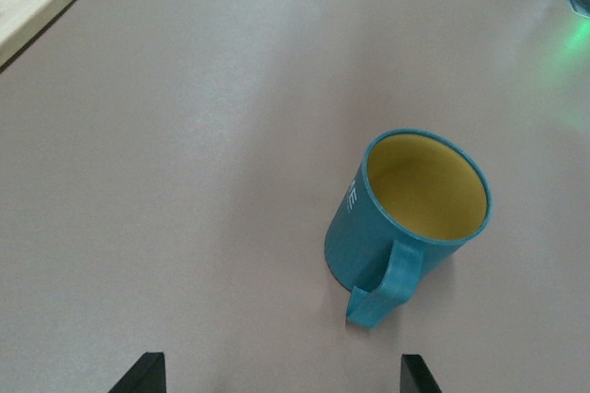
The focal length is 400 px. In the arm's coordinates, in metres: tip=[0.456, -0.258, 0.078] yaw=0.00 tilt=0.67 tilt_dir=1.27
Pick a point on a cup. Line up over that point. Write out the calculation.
Cup: pixel (417, 201)
Where the gripper would land: (260, 389)
Gap right in the picture ≈ 0.104 m
Gap up in the picture ≈ 0.123 m
Picture right, in the arm's axes = (cos(yaw), sin(yaw)) = (cos(0.00), sin(0.00)) = (1.000, 0.000)
Picture up, in the arm's axes = (-sin(yaw), cos(yaw)) = (0.000, 1.000)
Move = gap right · picture right + gap up · picture up = 0.104 · (1.000, 0.000) + 0.123 · (0.000, 1.000) = (0.104, 0.123) m
New position = tip + move = (0.456, -0.258) + (0.104, 0.123) = (0.560, -0.135) m
Length of the move = √(0.104² + 0.123²) = 0.161 m
Lined up already (within 0.02 m)? 0.161 ≥ 0.02, so no
